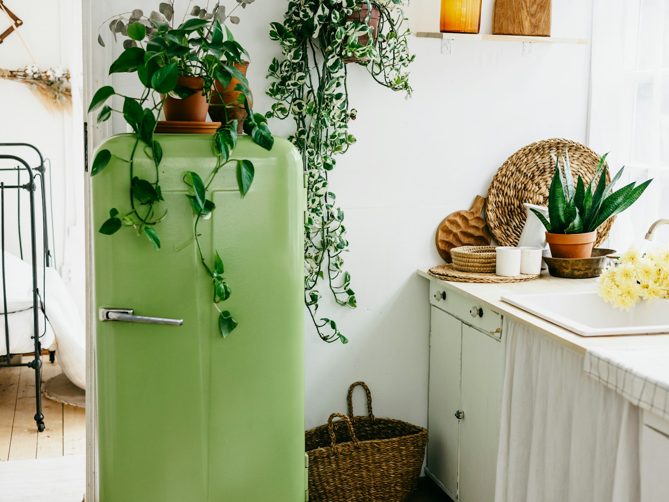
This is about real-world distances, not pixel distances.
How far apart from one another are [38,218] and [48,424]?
160 centimetres

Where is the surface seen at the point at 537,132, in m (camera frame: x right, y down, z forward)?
(0.82, -0.48, 2.58)

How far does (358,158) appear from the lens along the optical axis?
241cm

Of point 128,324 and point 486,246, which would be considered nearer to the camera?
point 128,324

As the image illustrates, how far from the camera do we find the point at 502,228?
8.29 ft

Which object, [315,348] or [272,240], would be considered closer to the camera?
[272,240]

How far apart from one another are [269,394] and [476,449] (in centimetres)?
78

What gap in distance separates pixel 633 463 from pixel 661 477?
12 centimetres

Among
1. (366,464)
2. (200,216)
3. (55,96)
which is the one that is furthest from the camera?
(55,96)

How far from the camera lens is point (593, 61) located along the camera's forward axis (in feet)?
8.38

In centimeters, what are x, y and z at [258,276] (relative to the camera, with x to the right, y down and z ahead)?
(-21, 7, 180)

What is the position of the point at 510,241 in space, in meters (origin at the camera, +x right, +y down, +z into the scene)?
(0.70, -0.04, 2.53)

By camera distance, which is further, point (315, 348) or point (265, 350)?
point (315, 348)

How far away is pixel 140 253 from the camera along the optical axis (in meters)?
1.71

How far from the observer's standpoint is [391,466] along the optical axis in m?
2.29

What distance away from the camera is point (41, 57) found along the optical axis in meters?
4.36

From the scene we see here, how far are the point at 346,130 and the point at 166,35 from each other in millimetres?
828

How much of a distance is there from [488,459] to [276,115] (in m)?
1.37

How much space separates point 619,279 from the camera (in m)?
1.91

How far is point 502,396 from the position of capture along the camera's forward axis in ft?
6.27

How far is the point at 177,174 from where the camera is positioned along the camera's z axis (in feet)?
5.55

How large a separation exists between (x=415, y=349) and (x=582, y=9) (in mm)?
1518

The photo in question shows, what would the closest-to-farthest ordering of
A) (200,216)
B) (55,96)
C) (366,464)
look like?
(200,216), (366,464), (55,96)
